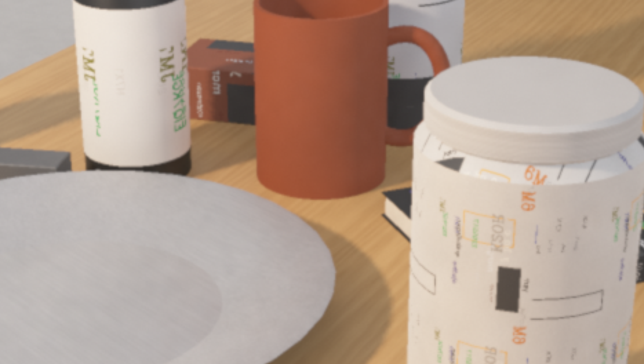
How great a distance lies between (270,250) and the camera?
733 millimetres

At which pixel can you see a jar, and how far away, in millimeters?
(523, 266), 526 millimeters

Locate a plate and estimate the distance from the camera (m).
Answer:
(62, 295), 0.710 m

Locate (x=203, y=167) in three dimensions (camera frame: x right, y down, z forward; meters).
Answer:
(-0.072, -0.009, 0.871)

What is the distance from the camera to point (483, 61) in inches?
22.62

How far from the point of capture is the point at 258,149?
843 millimetres

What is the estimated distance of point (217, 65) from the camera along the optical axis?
3.067 feet

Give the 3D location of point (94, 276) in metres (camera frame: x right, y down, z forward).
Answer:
(-0.116, 0.048, 0.729)

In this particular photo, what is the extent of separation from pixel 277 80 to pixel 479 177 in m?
0.305

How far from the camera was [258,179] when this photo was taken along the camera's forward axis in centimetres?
85.2

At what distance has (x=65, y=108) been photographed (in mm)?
967

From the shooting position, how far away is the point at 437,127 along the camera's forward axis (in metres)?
0.532

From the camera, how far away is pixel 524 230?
520mm

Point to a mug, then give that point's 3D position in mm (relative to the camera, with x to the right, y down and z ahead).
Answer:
(327, 88), at (3, -51, 800)
